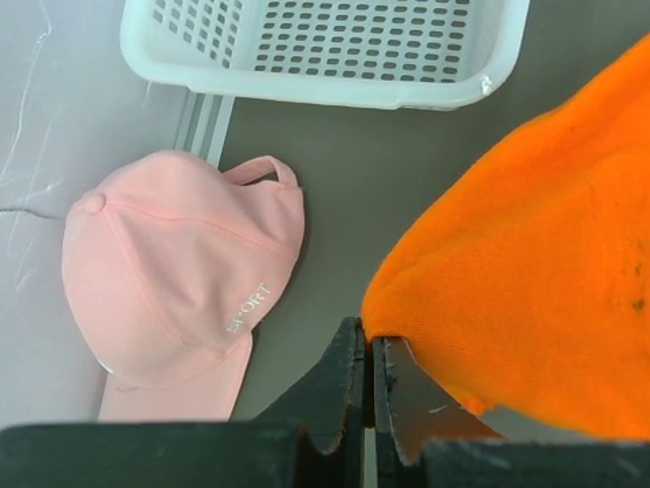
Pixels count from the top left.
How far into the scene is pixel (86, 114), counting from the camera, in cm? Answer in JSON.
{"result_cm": 44.0}
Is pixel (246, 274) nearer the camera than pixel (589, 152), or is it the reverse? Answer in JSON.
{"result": "pixel (589, 152)"}
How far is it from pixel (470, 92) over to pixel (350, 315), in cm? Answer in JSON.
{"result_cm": 18.6}
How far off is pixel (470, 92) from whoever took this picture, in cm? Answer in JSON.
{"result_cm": 29.2}
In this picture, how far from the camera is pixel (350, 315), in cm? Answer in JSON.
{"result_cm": 40.1}
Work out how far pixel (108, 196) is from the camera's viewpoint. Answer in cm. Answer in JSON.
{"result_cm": 38.0}
